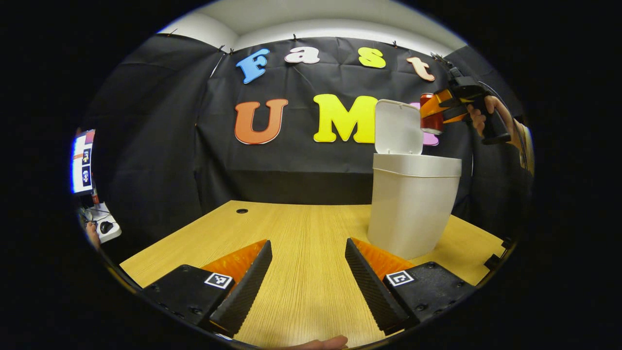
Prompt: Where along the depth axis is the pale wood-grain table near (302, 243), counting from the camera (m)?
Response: 0.377 meters

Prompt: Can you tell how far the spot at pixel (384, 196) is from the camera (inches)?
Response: 12.9 inches

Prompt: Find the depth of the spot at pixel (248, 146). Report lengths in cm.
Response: 72.1 centimeters

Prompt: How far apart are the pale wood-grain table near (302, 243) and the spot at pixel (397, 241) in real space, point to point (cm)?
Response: 23.8 centimeters

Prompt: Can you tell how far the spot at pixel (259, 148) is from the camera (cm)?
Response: 72.2 centimeters

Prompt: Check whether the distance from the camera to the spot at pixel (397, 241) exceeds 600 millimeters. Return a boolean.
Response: False

